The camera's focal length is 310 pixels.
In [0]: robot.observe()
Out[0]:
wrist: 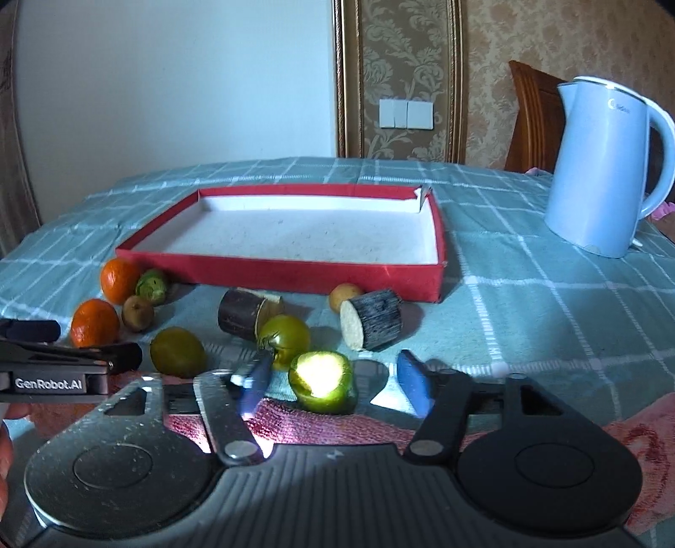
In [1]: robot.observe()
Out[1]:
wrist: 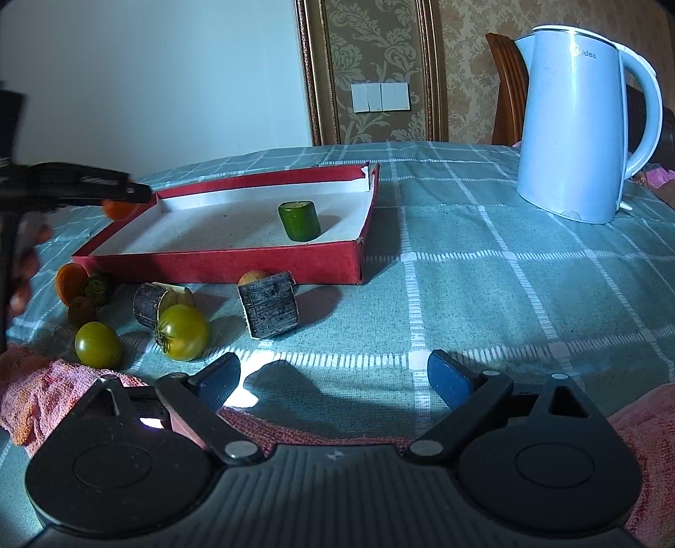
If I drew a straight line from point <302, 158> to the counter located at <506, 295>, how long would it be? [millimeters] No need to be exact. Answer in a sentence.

Taking depth into account, point <302, 158> and the counter located at <506, 295> are 485 millimetres apart.

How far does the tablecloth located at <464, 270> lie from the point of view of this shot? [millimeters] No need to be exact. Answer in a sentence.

The camera sees the tablecloth located at <464, 270> at a depth of 225 millimetres.

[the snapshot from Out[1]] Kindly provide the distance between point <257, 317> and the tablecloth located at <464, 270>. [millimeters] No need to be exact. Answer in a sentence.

As the crow flies, point <257, 317> to the tablecloth located at <464, 270> is 153 millimetres.

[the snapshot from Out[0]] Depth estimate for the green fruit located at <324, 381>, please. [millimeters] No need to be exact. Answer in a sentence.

In camera coordinates, the green fruit located at <324, 381> has a depth of 144 millimetres.

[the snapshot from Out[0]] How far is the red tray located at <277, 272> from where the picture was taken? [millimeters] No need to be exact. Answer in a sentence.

Measured from the camera, the red tray located at <277, 272> is 241 millimetres away.

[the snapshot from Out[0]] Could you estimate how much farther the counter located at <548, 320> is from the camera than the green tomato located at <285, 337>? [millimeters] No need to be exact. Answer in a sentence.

Relative to the green tomato located at <285, 337>, the counter located at <548, 320> is further back by 41 millimetres.

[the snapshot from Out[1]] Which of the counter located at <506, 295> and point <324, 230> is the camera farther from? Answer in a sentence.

When the counter located at <506, 295> and point <324, 230> are compared by camera distance, the farther is point <324, 230>.

